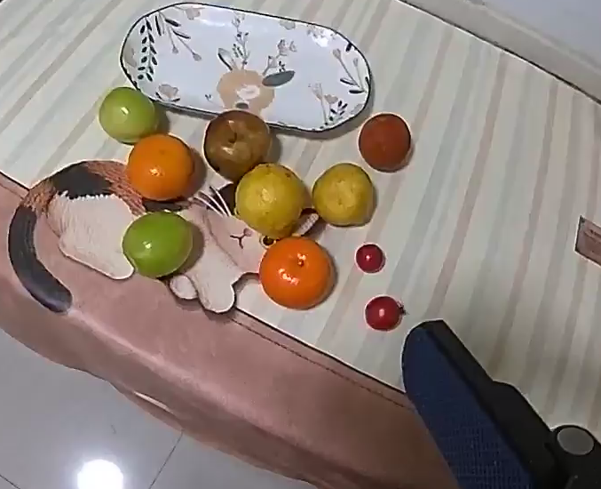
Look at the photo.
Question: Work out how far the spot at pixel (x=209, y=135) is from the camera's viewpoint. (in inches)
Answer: The camera is 19.7 in from the spot at pixel (x=209, y=135).

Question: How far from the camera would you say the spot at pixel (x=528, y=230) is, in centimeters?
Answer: Its depth is about 57.9 cm.

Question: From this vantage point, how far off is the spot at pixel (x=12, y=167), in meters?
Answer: Close to 0.501 m.

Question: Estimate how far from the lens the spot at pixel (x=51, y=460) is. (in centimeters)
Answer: The spot at pixel (x=51, y=460) sits about 107.1 cm away.

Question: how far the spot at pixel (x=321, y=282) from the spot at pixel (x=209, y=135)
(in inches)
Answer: I'd say 6.7 in.

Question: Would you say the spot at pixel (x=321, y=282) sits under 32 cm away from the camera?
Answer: No.

